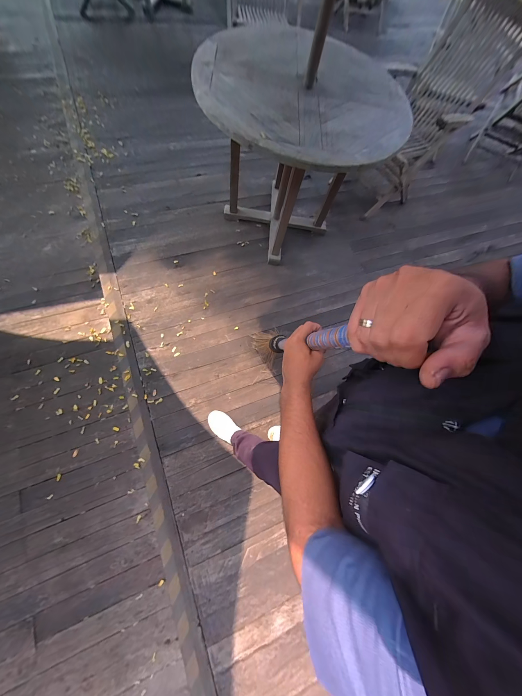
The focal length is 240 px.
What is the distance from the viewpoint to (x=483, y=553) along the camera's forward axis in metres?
0.14

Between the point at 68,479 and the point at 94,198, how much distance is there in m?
1.71

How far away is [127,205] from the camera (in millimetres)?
1565

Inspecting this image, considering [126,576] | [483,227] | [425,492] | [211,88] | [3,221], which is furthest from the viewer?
[483,227]

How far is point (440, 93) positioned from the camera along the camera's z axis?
1.37 metres

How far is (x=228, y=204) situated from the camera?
5.352ft

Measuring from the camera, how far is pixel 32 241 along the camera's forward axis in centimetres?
154.1

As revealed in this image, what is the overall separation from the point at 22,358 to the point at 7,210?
3.521 feet

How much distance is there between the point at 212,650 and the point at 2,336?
1.81m

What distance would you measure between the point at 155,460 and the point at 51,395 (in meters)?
0.68

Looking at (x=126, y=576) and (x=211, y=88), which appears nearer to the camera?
(x=211, y=88)

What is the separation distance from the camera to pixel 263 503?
114.8cm

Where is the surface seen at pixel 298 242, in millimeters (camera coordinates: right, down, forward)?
(253, -710, 1608)

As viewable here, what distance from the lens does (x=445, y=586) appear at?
0.14m

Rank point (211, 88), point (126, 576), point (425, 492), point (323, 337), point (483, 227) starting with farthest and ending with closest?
point (483, 227) > point (126, 576) > point (211, 88) > point (323, 337) > point (425, 492)

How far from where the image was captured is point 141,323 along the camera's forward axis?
4.395 ft

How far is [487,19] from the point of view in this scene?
1.10 metres

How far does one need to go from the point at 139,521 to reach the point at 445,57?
291.0 centimetres

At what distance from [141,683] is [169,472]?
782mm

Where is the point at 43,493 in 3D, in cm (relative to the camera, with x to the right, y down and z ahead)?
(-102.7, 68.5, 112.2)

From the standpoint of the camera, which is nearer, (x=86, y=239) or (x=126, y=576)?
(x=126, y=576)

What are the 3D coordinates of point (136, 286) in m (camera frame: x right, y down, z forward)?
(-0.734, -0.362, 1.404)

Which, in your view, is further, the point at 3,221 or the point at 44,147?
the point at 44,147
